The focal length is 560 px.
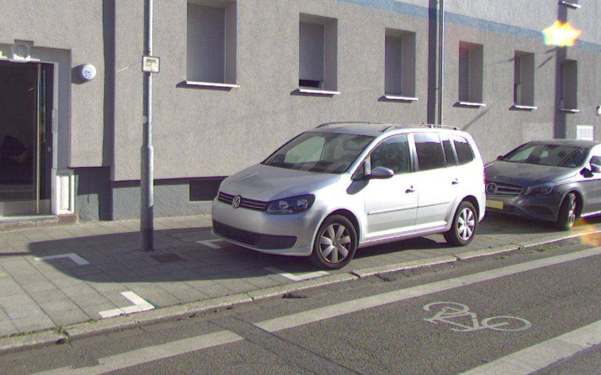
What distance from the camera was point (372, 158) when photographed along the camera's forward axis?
23.3 feet

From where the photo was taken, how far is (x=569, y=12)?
1767 centimetres

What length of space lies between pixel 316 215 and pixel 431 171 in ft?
6.91

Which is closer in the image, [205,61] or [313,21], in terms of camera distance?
[205,61]

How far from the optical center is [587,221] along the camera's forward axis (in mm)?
11021

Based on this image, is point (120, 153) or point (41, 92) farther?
point (120, 153)

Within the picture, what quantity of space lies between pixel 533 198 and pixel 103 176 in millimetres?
6990

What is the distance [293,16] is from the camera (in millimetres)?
10568

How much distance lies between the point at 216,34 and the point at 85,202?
3.74 metres

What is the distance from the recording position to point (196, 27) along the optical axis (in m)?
9.60

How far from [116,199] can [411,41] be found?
7954 millimetres

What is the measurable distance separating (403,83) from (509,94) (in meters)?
3.81

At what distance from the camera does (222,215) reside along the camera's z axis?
679 centimetres

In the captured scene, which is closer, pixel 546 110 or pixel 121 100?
pixel 121 100

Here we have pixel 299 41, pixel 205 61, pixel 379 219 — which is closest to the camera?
pixel 379 219

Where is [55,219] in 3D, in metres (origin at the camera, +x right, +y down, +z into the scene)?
(-3.61, 0.48, 7.90)

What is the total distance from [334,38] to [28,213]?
6824mm

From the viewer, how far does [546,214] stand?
10.0 metres

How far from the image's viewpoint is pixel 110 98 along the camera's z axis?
326 inches

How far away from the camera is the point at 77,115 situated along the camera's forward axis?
7.94m

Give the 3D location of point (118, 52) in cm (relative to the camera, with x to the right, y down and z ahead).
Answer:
(-280, -201, 823)

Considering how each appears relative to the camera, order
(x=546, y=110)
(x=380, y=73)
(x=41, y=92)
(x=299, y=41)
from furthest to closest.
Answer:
(x=546, y=110) → (x=380, y=73) → (x=299, y=41) → (x=41, y=92)

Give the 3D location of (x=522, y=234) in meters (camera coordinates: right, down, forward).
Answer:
(3.33, 0.67, 9.43)
